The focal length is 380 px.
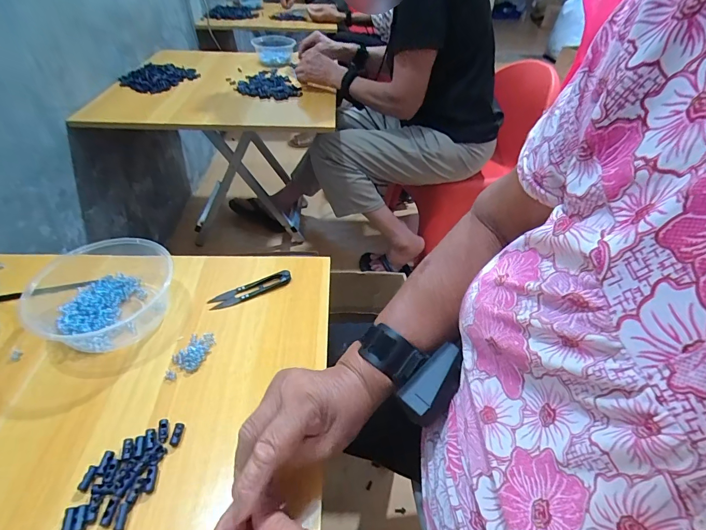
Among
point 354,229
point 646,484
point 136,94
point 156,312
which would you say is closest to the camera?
point 646,484

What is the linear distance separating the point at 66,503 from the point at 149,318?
18.3 cm

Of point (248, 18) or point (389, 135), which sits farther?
point (248, 18)

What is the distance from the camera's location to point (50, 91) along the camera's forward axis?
0.750 meters

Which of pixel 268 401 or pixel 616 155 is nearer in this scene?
pixel 616 155

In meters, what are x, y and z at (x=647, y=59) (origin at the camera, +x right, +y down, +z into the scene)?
(0.142, -0.099, 0.181)

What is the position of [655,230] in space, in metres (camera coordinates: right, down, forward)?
(0.128, -0.015, 0.158)

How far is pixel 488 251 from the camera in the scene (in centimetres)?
34.5

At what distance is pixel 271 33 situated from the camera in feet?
3.930

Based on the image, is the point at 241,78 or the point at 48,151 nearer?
the point at 48,151

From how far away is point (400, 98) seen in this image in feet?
2.961

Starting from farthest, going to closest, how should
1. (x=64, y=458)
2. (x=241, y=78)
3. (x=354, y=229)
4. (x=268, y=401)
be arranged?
(x=354, y=229) → (x=241, y=78) → (x=64, y=458) → (x=268, y=401)

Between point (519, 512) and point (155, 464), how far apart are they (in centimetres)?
28.6

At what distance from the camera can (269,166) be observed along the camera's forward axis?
1.286 metres

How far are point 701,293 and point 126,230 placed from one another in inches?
46.34

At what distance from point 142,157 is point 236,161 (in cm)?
27.9

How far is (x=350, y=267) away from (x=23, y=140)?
0.851 m

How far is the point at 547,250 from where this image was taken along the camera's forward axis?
0.224m

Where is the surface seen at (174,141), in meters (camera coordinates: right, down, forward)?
(-0.620, -0.429, 1.307)

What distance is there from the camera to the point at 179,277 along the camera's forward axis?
0.475 meters

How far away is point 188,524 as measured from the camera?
29.4 cm

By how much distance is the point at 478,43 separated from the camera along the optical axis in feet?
2.856

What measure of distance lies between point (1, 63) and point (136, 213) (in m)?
0.486
